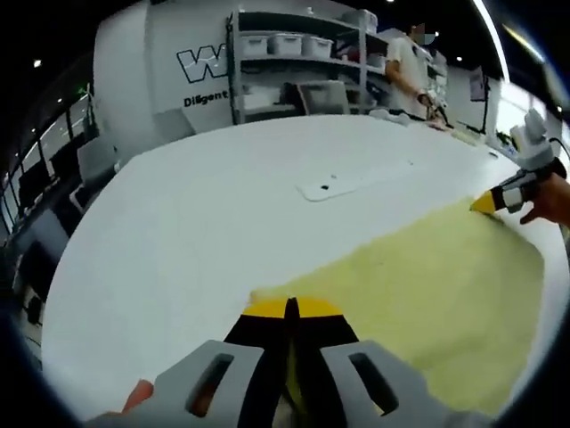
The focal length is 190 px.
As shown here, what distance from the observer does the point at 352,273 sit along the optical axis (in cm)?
13.3

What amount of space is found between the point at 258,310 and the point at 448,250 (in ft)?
0.581

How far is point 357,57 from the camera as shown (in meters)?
1.670

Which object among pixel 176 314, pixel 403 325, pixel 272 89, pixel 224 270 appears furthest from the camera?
pixel 272 89

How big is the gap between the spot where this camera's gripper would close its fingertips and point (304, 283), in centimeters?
1.4

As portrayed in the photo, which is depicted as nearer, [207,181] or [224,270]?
[224,270]

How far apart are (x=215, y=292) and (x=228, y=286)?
12 millimetres

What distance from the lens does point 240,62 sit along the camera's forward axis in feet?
3.963

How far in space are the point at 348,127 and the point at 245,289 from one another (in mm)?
613

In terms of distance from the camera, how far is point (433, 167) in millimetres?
310

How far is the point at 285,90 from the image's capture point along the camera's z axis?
2067 mm

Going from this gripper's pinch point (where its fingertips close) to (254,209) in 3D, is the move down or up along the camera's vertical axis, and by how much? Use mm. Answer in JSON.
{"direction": "up", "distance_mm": 55}

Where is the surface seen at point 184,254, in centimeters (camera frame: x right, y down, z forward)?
(-10.0, 3.9, 15.9)

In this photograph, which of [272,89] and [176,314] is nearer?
[176,314]

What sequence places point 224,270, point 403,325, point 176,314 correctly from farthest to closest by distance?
point 224,270 > point 176,314 > point 403,325

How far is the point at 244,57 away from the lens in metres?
1.204

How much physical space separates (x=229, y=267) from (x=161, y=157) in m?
0.485

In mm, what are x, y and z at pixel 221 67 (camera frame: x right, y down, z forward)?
(-785, -1690, 1589)

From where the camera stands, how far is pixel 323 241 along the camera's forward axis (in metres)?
0.167

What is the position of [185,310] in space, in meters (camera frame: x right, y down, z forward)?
(-0.078, 0.073, 0.114)

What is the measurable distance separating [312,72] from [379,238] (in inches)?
107.07

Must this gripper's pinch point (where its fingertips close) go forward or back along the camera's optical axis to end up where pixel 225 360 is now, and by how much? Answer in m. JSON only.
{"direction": "back", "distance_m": 0.072}

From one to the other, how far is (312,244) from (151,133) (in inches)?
82.55

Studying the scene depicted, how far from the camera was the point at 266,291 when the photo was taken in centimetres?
12.7

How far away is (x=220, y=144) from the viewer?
1.499ft

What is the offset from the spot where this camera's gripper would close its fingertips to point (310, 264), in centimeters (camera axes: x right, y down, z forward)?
(1.9, -1.0, 2.4)

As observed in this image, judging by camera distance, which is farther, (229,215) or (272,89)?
(272,89)
